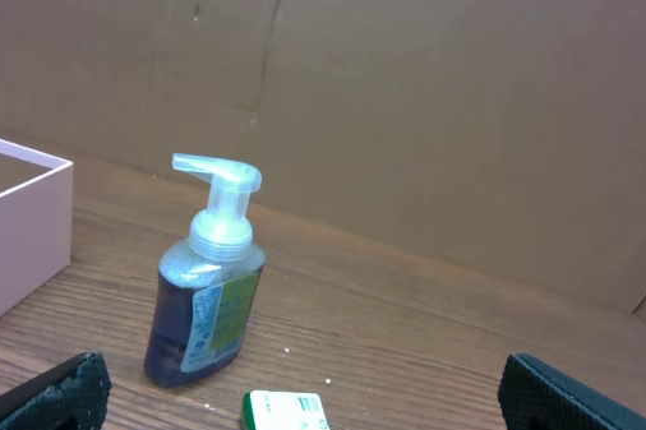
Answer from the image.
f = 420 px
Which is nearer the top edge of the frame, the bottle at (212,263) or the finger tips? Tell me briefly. The bottle at (212,263) is closer to the top edge than the finger tips.
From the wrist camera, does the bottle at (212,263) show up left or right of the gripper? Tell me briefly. The answer is left.
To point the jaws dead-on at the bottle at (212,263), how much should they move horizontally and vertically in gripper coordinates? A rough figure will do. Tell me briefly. Go 6 cm left and 6 cm down.
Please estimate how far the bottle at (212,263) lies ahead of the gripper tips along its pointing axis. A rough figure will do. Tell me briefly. It's 16 cm.
